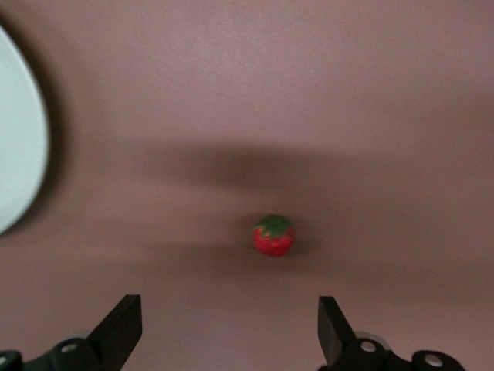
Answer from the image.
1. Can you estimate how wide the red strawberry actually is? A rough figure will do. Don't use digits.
thirty-one millimetres
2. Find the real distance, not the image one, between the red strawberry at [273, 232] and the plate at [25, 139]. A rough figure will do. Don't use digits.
one hundred ninety-nine millimetres
